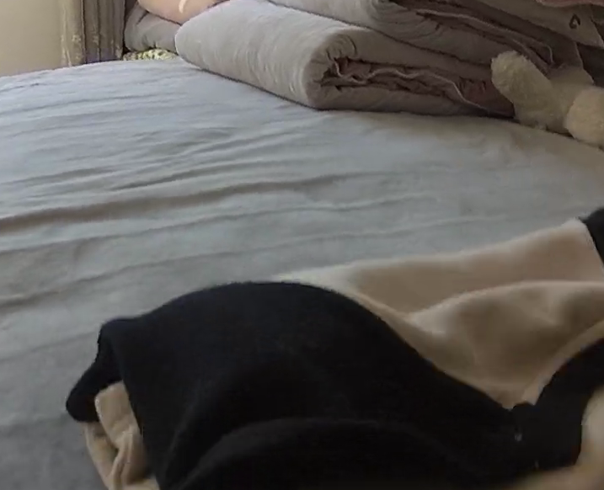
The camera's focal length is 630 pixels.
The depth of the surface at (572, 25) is 98.3 cm.
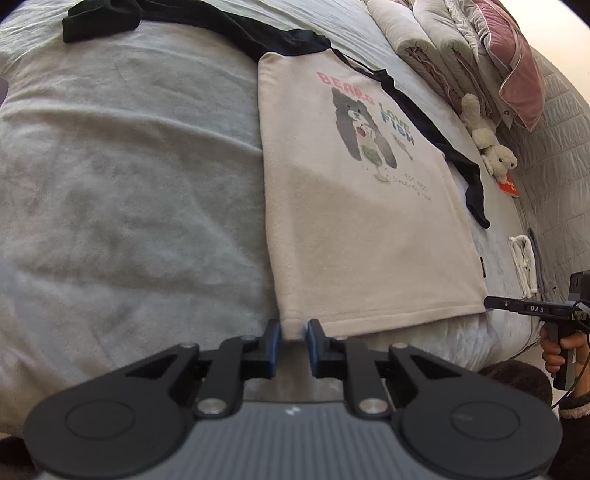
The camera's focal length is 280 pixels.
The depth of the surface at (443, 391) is 5.9 cm.
